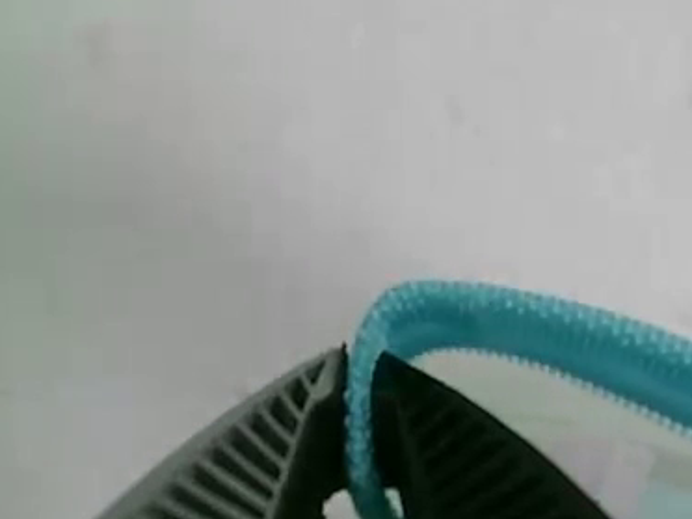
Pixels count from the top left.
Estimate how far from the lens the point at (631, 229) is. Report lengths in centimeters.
I'd say 28.3 cm.
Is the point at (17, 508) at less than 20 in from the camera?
yep
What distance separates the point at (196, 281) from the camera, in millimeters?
Somewhere near 302 mm.
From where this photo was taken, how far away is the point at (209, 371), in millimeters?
Roughly 299 mm.
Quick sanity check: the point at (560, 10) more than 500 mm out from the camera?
nope
